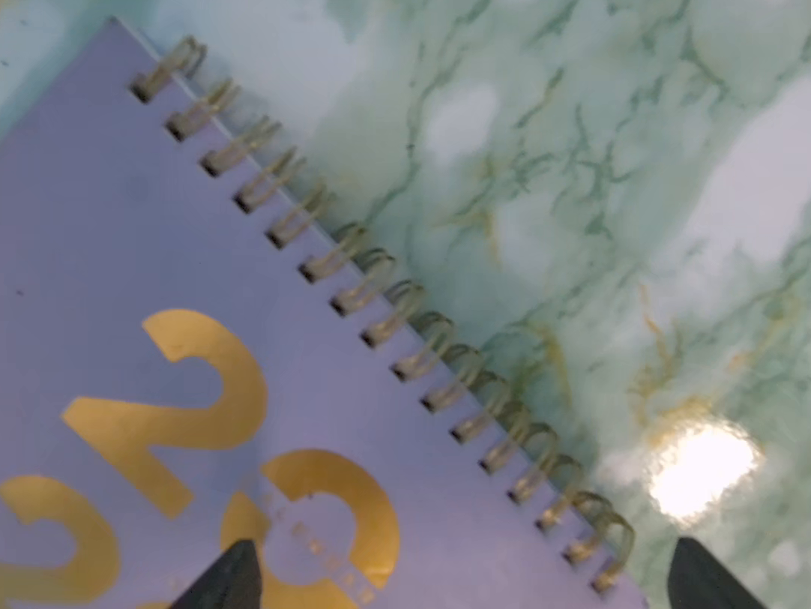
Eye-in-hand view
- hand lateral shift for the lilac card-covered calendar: 7.2 centimeters left
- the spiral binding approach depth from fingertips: 3.1 centimeters
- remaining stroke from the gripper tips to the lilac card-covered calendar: 2.6 centimeters
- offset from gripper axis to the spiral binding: 0.1 centimeters right and 2.3 centimeters up
